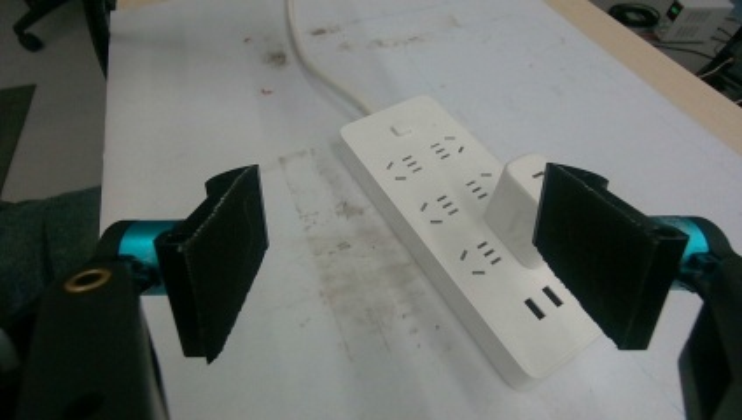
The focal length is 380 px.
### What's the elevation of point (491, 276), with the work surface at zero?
29 millimeters

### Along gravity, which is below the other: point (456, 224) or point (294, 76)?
point (294, 76)

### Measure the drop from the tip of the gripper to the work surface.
138 millimeters

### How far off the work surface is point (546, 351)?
29 millimeters

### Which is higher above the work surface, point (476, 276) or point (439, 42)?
point (476, 276)

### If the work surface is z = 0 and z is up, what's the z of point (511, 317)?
29 millimeters

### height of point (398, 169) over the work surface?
29 millimeters

